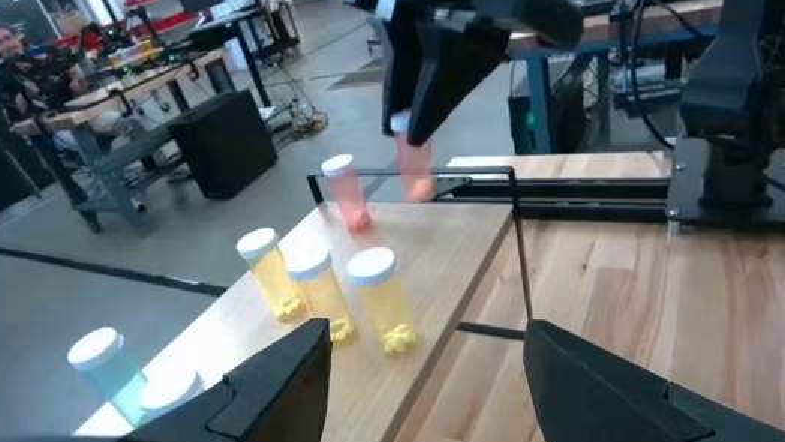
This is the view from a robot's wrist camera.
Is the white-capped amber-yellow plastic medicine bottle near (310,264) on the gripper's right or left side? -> It's left for the white-capped amber-yellow plastic medicine bottle near (310,264).
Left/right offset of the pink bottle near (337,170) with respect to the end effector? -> My estimate is 55mm left.
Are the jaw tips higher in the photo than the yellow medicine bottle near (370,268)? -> No.
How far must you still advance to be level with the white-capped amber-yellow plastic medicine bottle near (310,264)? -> 159mm ahead.
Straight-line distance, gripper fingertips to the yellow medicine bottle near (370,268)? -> 147mm away.
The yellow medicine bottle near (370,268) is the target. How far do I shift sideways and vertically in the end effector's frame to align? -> The sideways and vertical offset from the gripper's axis to the yellow medicine bottle near (370,268) is 22mm left and 36mm down.
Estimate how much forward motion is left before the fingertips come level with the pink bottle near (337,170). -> The pink bottle near (337,170) is 292mm ahead.
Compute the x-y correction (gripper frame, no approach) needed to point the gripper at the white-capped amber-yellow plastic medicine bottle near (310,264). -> To line the gripper up with the white-capped amber-yellow plastic medicine bottle near (310,264) in its own frame, it should move 57mm left and 41mm down.
